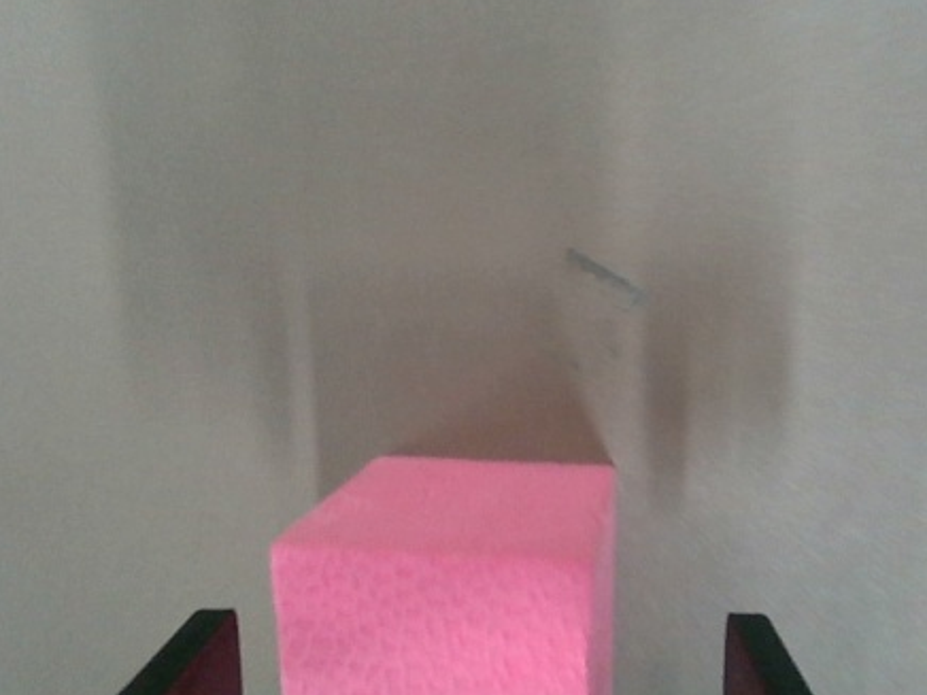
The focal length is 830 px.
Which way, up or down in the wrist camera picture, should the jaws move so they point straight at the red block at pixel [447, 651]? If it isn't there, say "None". Up.
